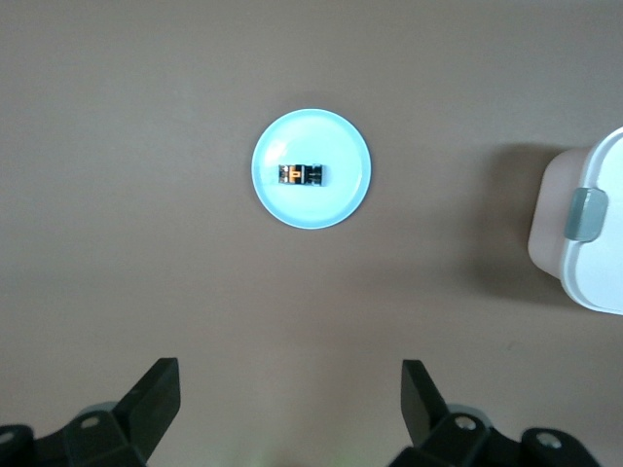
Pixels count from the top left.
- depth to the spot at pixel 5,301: 65.6 centimeters
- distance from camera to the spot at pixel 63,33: 58.2 centimeters
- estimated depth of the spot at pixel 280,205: 61.2 centimeters
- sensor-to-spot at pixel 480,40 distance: 57.0 centimeters
